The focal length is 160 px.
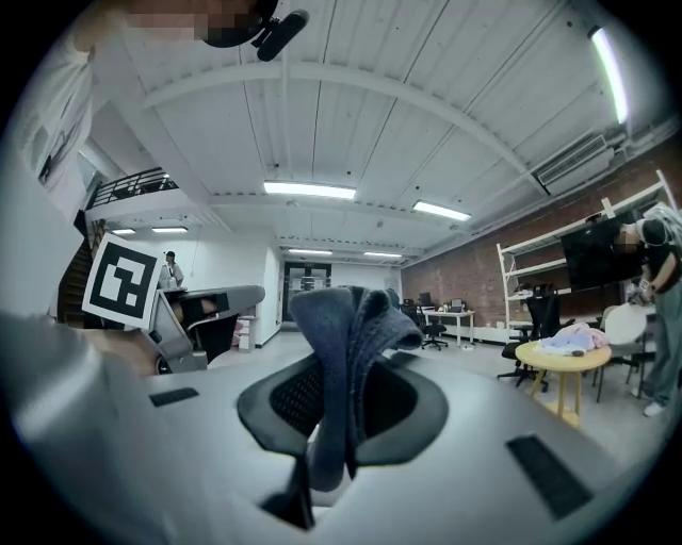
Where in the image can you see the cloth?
[347,350]

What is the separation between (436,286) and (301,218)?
4.549 metres

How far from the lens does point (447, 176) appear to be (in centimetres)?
204.8

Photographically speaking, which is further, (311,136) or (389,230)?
(389,230)

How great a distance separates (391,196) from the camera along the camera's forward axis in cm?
269.1

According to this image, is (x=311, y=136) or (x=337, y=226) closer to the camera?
(x=311, y=136)

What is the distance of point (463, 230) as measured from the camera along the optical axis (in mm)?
3406

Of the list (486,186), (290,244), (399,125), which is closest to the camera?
(399,125)

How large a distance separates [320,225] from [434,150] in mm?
2866

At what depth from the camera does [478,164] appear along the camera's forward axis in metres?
1.679

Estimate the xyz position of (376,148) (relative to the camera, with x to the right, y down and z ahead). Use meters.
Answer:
(0.396, -1.503, 1.732)

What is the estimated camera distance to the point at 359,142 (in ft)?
5.417

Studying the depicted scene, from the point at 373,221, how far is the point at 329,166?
1894 mm

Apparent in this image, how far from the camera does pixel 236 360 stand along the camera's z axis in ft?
7.533

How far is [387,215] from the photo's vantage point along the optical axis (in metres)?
2.993

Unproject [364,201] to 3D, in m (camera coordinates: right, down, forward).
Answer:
(0.370, -1.235, 2.871)

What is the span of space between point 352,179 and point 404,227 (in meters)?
2.145

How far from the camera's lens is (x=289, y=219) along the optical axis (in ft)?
11.630
